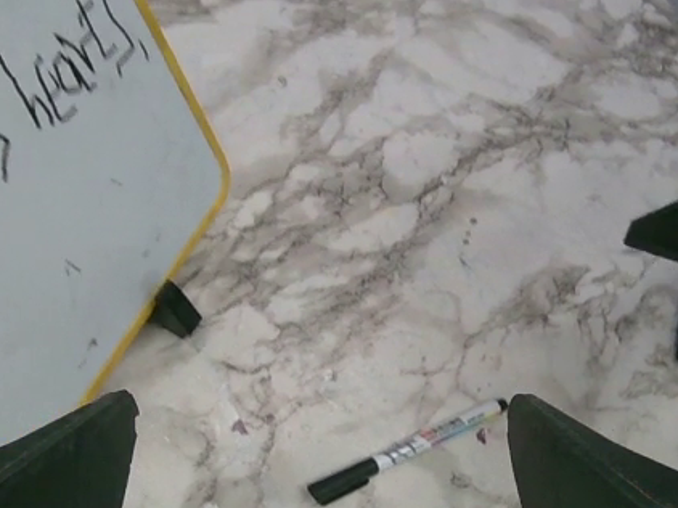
Is the marker at (x=408, y=450) found on the right side of the jaws from the camera's view? Reply YES or NO.
=> YES
fingertips—the whiteboard at (x=8, y=338) distance in cm?
=> About 17.4 cm.
Quick check: fingertips to the marker at (x=408, y=450), along the approach axis, how far in cm?
=> Around 10.4 cm to go.
